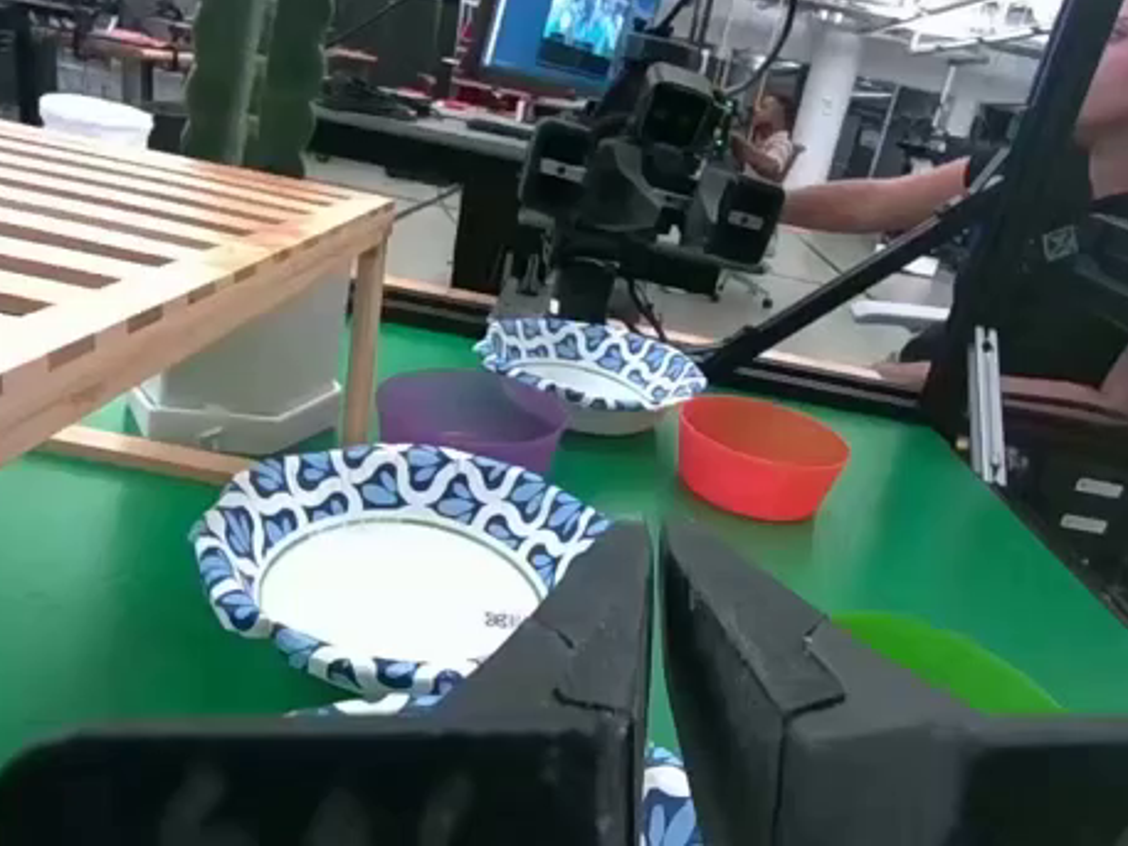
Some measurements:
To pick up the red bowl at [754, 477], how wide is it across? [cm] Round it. approximately 10 cm
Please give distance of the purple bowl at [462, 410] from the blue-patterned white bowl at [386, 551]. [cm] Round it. approximately 16 cm
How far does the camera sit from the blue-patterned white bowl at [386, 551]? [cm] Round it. approximately 40 cm
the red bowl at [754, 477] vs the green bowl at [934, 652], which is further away the red bowl
